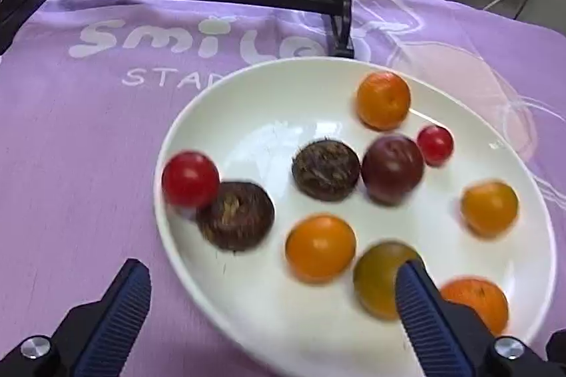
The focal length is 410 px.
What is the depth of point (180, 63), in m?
0.332
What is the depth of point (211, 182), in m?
0.205
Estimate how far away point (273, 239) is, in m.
0.230
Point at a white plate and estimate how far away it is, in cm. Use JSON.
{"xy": [253, 119], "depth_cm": 28.7}
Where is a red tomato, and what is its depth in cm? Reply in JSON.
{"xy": [190, 176], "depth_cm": 19.9}
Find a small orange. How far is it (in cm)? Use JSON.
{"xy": [383, 98], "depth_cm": 29.2}
